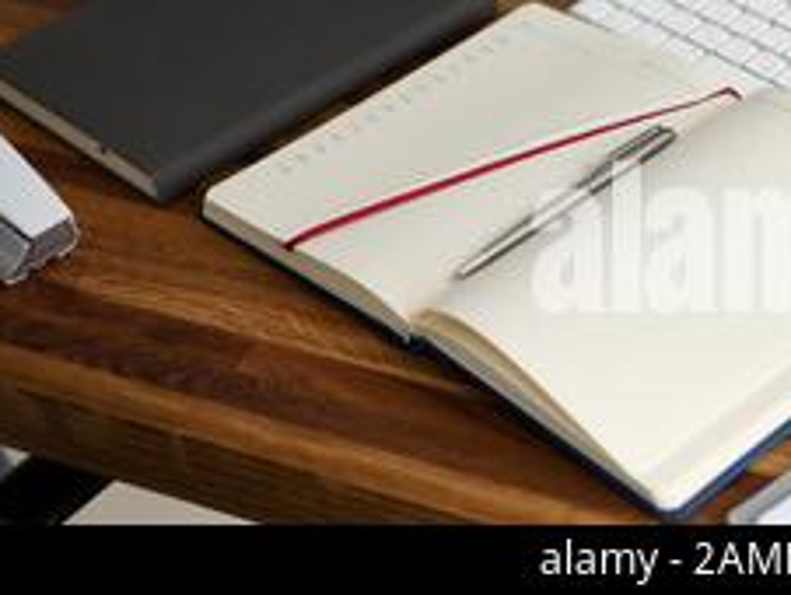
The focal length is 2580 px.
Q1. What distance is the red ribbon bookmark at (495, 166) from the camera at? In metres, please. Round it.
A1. 1.20 m, roughly.

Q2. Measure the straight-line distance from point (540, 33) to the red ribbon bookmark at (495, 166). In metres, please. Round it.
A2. Around 0.11 m, point to point.

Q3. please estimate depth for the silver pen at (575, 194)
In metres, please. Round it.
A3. Looks like 1.17 m.

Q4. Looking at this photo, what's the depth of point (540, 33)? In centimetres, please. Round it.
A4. Close to 128 cm.

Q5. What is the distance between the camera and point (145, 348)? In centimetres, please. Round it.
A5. 115 cm from the camera.

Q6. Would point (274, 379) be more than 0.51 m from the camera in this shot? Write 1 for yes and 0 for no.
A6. 1

